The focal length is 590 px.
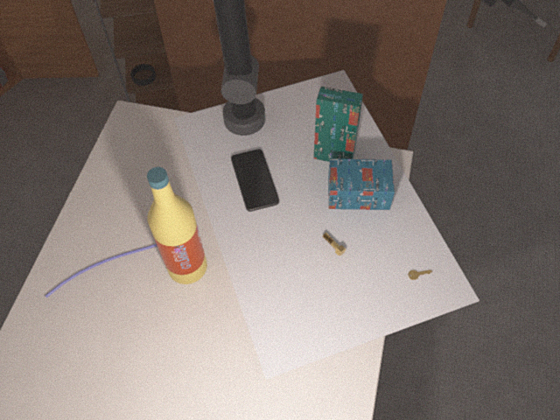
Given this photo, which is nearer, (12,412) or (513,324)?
(12,412)

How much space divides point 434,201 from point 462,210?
4.09 inches

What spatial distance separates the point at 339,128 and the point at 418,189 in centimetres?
113.3

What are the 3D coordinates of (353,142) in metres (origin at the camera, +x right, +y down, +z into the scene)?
(0.146, -0.135, 1.184)

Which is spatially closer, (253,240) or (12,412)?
(12,412)

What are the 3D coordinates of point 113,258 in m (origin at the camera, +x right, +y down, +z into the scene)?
(-0.321, 0.094, 1.144)

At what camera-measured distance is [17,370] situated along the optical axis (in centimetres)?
103.5

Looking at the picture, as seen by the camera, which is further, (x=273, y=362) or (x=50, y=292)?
(x=50, y=292)

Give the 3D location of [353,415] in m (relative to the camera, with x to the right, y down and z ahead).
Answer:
(0.123, 0.340, 0.985)

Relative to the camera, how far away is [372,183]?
115.1 cm

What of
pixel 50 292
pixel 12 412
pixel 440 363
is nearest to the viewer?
pixel 12 412

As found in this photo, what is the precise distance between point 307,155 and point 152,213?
1.424ft

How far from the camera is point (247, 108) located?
1.256 meters

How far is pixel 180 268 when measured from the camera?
1.059 meters

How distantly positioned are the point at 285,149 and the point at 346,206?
0.646 ft

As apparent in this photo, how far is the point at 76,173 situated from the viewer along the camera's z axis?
2.286 meters

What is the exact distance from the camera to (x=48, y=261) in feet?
3.768

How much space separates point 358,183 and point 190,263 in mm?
357

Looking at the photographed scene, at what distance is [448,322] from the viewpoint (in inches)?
76.30

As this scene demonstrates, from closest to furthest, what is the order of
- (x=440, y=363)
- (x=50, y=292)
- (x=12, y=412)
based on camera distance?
(x=12, y=412), (x=50, y=292), (x=440, y=363)

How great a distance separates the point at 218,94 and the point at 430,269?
0.885 m

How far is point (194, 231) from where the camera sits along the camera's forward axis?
100.1 centimetres

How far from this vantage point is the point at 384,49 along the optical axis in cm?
144.3
